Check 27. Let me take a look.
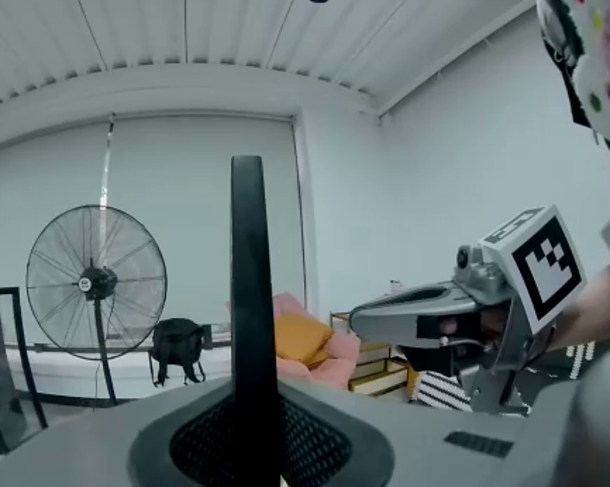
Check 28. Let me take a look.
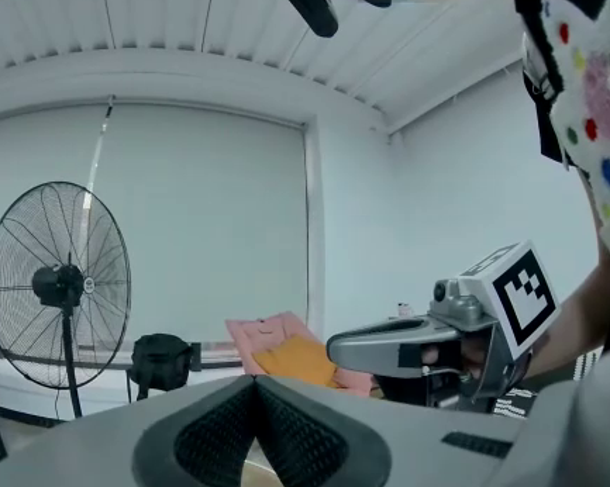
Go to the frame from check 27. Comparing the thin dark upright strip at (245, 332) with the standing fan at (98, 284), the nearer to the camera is the thin dark upright strip.
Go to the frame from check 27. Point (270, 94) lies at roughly 1.8 metres from the camera.
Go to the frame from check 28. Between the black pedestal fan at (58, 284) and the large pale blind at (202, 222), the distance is 1.1 metres.
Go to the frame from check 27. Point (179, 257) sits 1.5 metres from the camera.
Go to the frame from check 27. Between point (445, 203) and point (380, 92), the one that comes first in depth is point (445, 203).
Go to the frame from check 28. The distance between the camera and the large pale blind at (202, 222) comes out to 1.4 metres.
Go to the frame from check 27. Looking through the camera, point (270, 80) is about 1.8 metres away.
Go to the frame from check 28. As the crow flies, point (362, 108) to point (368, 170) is 0.7 metres.
